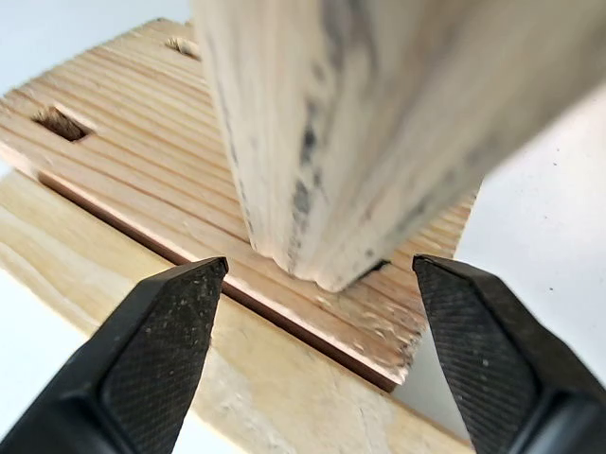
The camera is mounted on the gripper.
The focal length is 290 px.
The 3D distance between the seat board at 142,180 and the blurred leg at 351,122 comes to 4.6 inches.
The spot at pixel 53,214 lies at roughly 4.9 inches from the camera.
Looking at the spot at pixel 339,416 and the seat board at 142,180, the one further back is the seat board at 142,180.
The distance between the lens and the blurred leg at 351,122 is 1.8 inches.
The photo places the spot at pixel 22,206 at a depth of 4.9 inches.
Out of the spot at pixel 232,316 and the spot at pixel 136,148, the one further from the camera is the spot at pixel 136,148.
